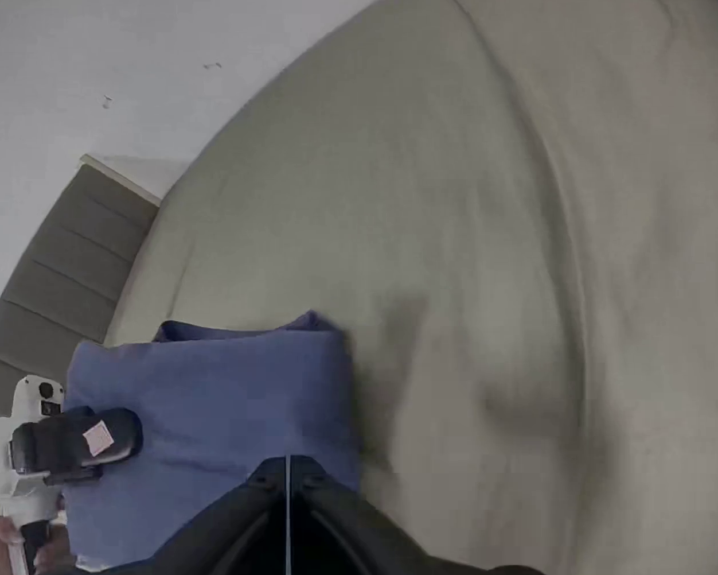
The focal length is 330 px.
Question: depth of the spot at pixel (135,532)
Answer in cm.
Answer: Looking through the camera, the spot at pixel (135,532) is about 12.5 centimetres away.

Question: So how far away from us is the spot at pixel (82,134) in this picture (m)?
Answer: The spot at pixel (82,134) has a depth from the camera of 0.816 metres.

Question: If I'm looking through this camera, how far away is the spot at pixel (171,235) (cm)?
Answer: The estimated depth of the spot at pixel (171,235) from the camera is 64.9 centimetres.

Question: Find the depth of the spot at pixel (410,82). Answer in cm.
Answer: Along the camera's viewing axis, the spot at pixel (410,82) is 32.3 centimetres out.

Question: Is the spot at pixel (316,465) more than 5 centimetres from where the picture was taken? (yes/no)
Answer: yes

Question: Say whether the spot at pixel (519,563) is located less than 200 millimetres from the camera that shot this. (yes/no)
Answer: yes

